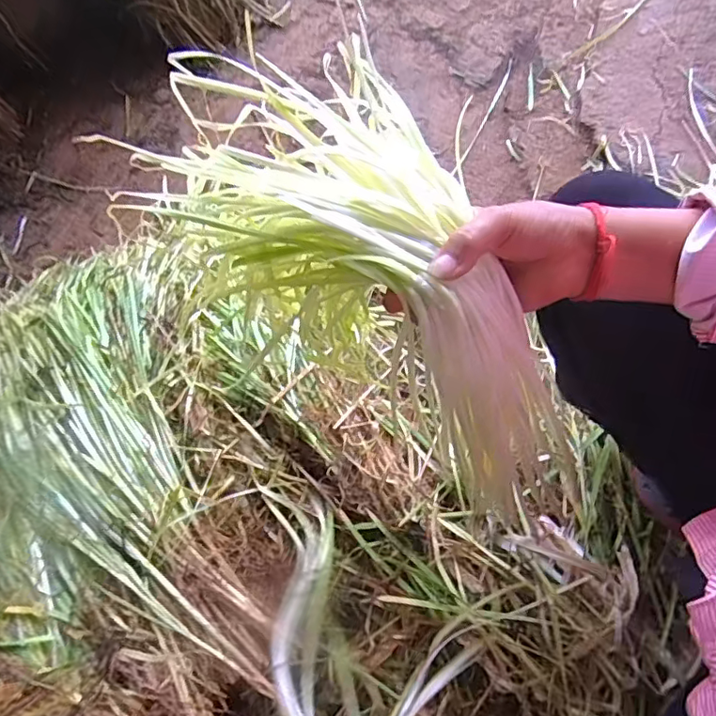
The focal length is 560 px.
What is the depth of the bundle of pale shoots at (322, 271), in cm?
38.8
